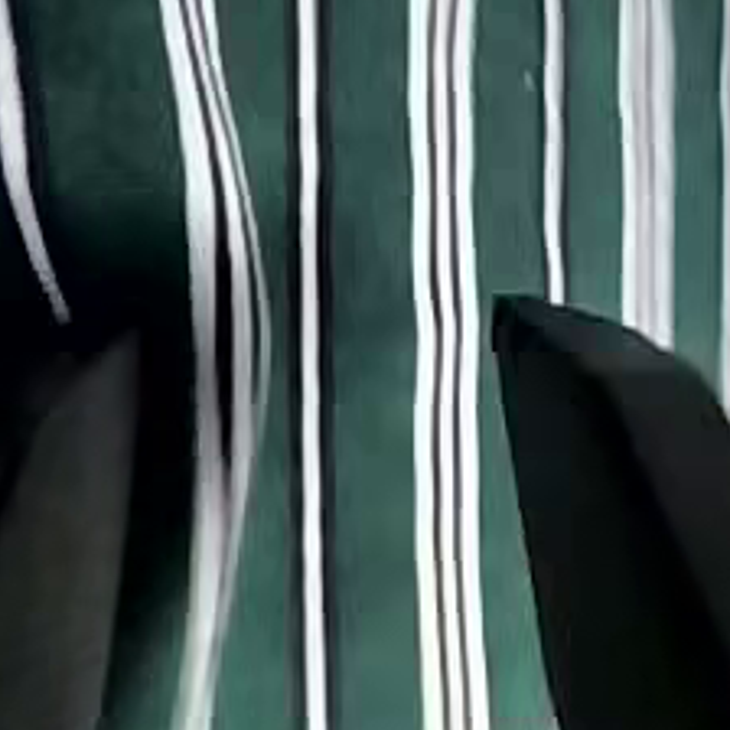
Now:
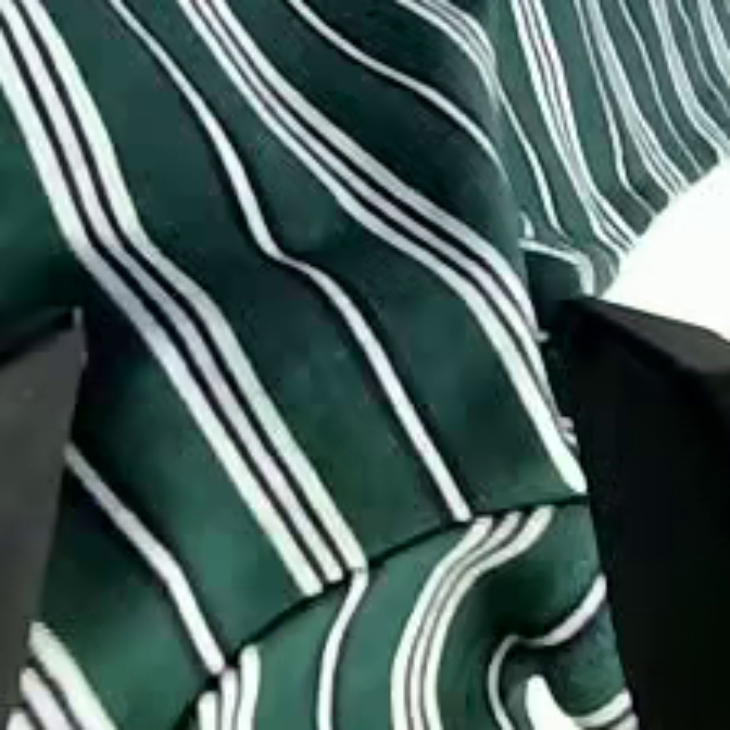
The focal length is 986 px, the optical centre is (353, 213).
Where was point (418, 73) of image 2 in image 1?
moved
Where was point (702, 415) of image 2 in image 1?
on the gripper
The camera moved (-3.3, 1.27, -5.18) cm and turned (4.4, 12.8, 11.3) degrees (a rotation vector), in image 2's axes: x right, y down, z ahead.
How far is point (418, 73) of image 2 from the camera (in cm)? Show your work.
Match in image 1: it moved, so can't triangulate
Depth by eye ≈ 17.0 cm
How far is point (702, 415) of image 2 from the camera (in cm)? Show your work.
Match in image 1: it moves with the camera, so can't triangulate
Depth by eye ≈ 7.5 cm
